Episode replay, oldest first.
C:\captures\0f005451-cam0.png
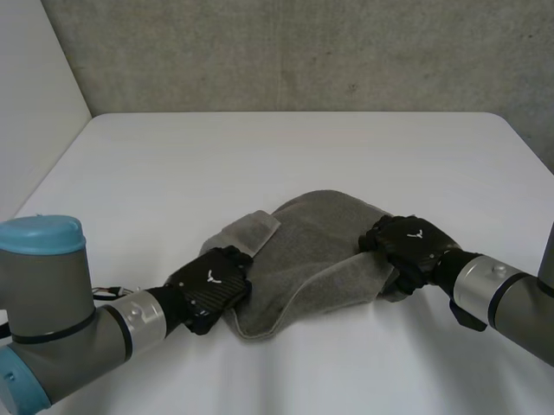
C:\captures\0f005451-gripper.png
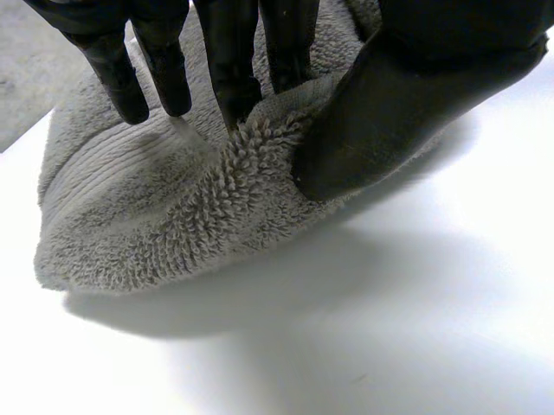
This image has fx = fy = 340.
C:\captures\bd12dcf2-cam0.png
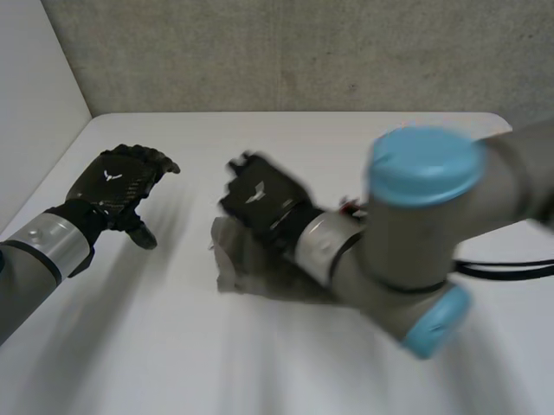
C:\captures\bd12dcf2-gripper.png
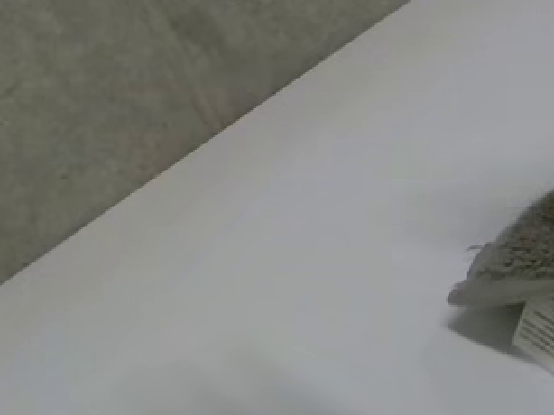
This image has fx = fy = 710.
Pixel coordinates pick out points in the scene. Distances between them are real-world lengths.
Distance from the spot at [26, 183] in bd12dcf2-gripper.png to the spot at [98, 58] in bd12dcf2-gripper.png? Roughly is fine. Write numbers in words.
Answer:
Thirteen centimetres.
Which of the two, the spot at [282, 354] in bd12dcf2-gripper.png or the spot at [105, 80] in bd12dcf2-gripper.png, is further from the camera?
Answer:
The spot at [105, 80] in bd12dcf2-gripper.png.
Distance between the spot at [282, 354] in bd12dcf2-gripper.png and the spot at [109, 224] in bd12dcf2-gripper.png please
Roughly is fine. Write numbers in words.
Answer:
Thirty-four centimetres.
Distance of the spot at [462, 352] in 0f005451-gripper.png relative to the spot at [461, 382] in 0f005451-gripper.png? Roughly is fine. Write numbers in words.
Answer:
One centimetre.
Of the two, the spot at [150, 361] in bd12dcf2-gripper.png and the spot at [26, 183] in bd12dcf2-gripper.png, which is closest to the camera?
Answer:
The spot at [150, 361] in bd12dcf2-gripper.png.
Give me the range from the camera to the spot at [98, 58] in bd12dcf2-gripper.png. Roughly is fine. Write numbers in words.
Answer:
Sixty-six centimetres.
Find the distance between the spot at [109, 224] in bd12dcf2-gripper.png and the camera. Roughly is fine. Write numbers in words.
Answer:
Sixty-four centimetres.
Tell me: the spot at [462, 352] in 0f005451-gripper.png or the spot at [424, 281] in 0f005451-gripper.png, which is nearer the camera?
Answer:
The spot at [462, 352] in 0f005451-gripper.png.
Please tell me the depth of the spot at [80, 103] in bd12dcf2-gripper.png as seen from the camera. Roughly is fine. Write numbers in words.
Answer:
Sixty-six centimetres.
